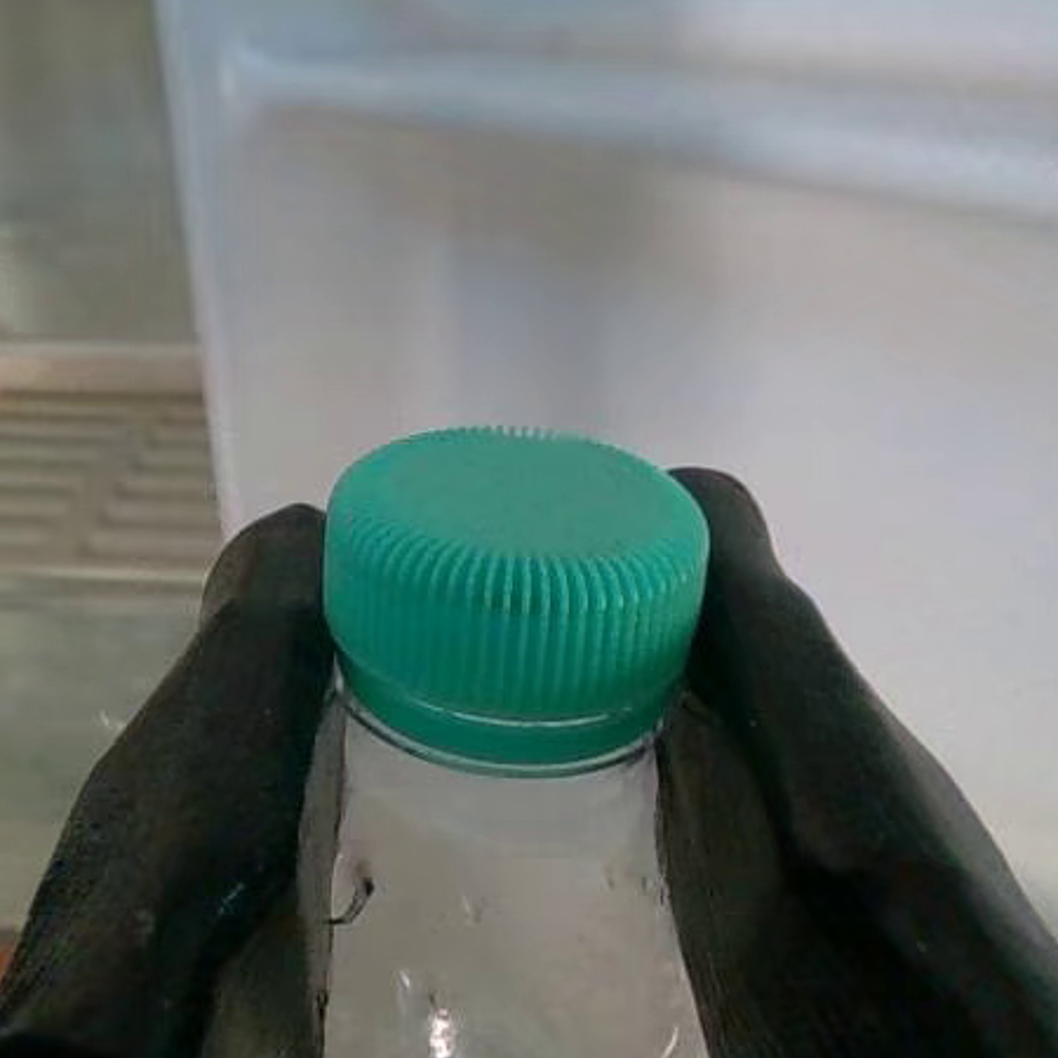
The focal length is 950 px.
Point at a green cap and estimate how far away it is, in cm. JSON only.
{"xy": [513, 586], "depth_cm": 6.5}
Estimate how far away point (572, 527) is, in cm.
7.1
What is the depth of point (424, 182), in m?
0.239
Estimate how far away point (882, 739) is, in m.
0.062
